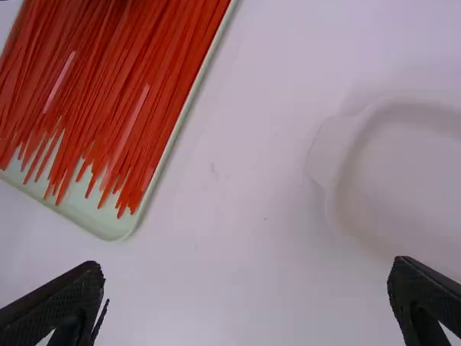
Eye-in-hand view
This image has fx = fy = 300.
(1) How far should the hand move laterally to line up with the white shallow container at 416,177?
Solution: right 0.154 m
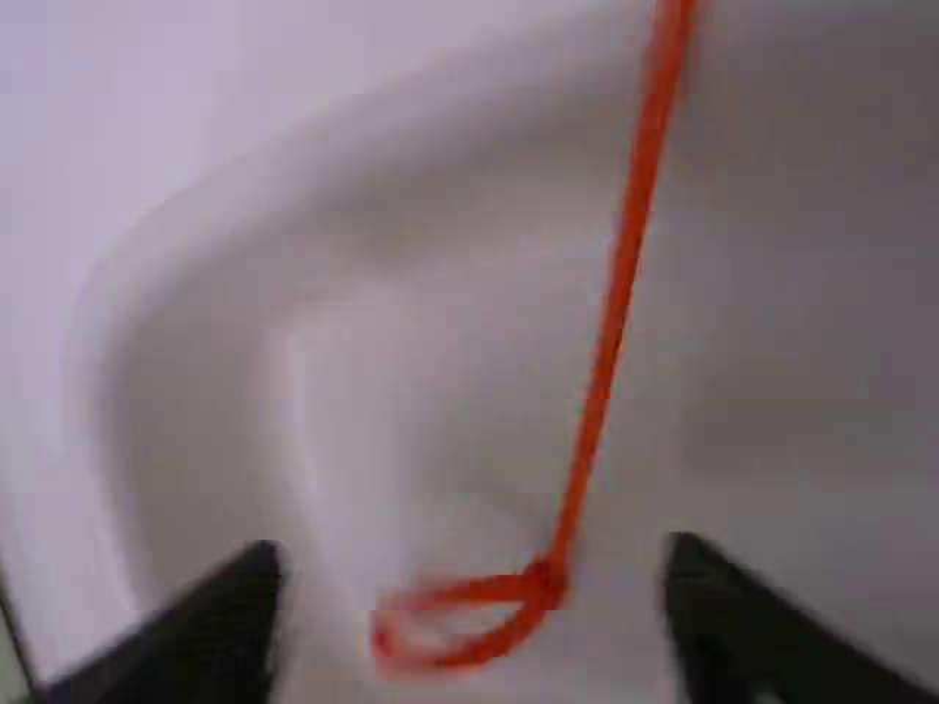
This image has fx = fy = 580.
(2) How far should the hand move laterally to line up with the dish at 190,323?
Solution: left 0.062 m
